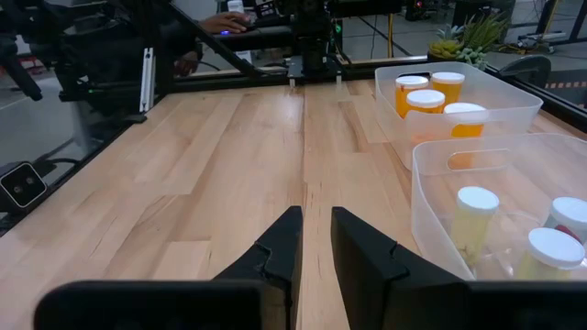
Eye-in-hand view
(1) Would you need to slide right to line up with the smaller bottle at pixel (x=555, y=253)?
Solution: Yes.
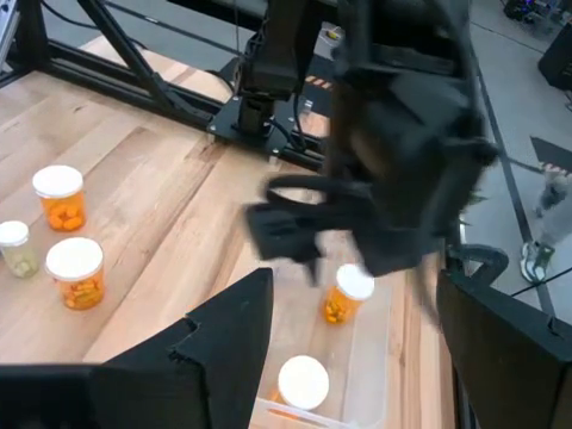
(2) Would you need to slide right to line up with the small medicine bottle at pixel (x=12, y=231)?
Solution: No.
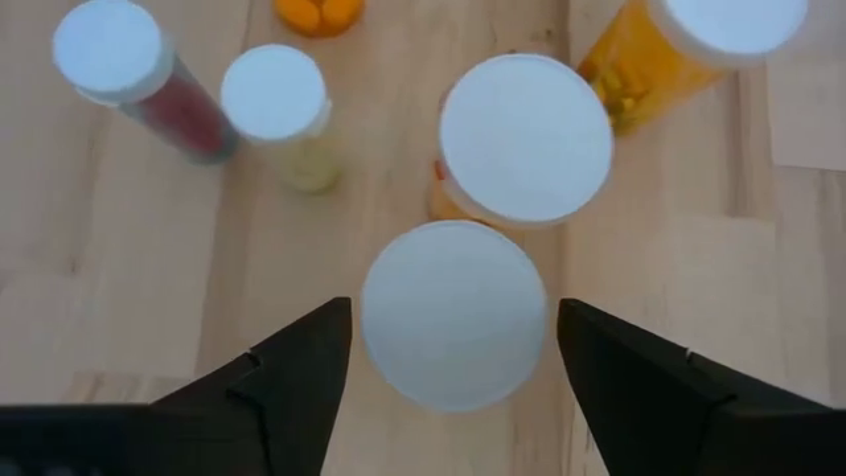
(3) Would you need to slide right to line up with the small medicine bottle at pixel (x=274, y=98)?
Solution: No.
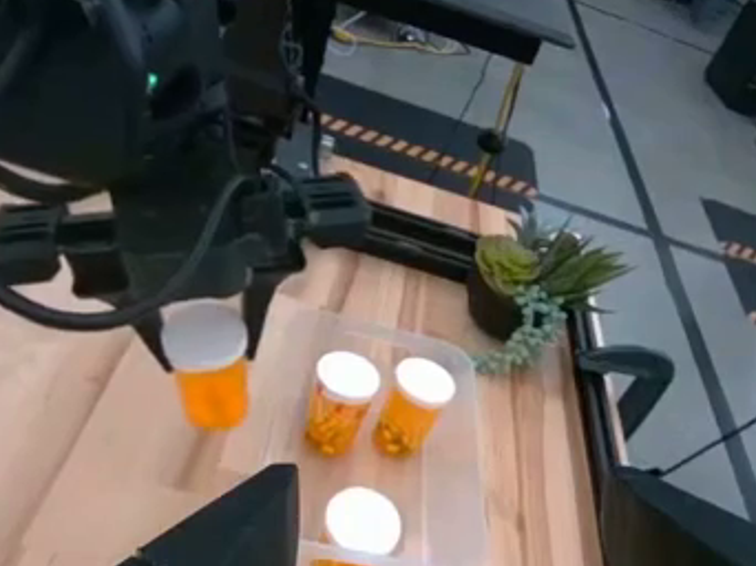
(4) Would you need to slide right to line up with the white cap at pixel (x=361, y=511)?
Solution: No.
